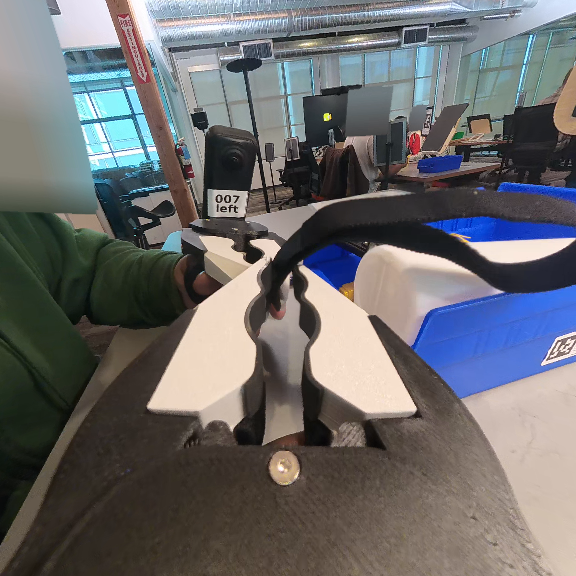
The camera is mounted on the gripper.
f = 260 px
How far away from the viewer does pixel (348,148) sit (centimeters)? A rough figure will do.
Roughly 227 cm.

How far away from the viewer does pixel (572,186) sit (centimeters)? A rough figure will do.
Roughly 308 cm.

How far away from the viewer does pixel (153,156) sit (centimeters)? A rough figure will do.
Roughly 476 cm.

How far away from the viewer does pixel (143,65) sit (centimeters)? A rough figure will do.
Roughly 231 cm.

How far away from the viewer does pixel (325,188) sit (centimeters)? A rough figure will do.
Roughly 252 cm.

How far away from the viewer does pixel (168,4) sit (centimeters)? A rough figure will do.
Roughly 342 cm.

